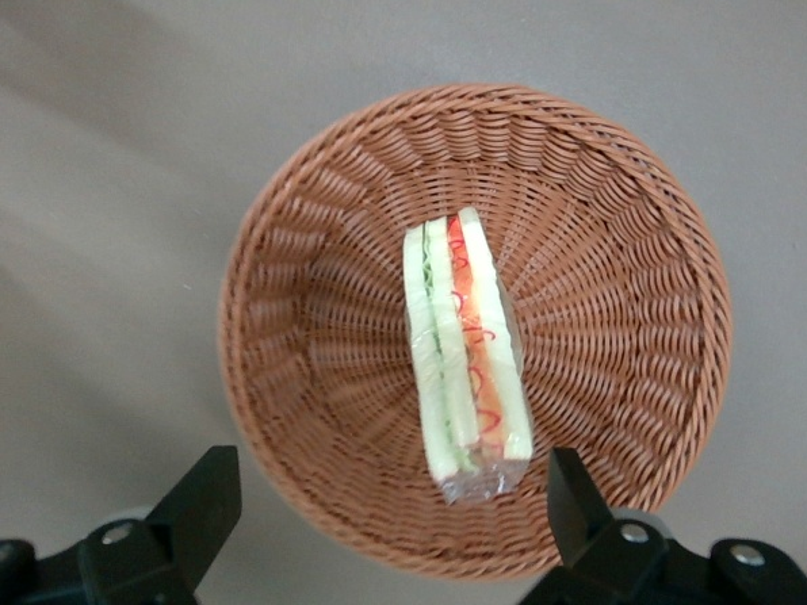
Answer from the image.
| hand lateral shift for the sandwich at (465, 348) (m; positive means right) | +0.026 |
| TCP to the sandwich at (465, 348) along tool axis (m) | 0.096 |
